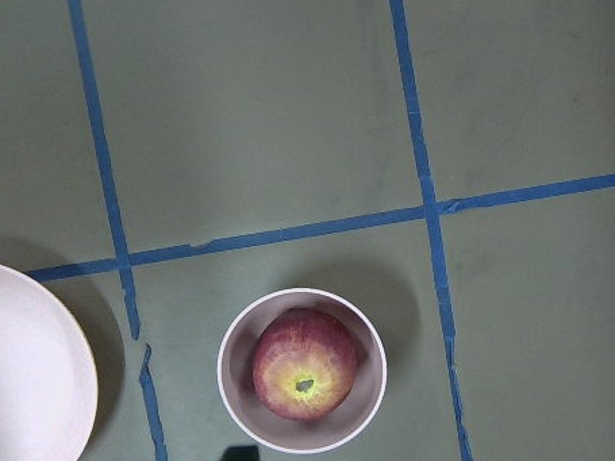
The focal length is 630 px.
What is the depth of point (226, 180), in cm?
48.7
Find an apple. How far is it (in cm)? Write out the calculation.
Pixel: (303, 367)
Edge pixels: (294, 420), (316, 310)
Apparent size = sqrt((316 - 294)**2 + (420 - 310)**2) = 112 px
True size ~ 7.9 cm
Distance from the camera = focal length * true size / apparent size = 630 * 7.9 / 112 = 44.4 cm
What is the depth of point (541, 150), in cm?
48.5
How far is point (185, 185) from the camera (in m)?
0.487
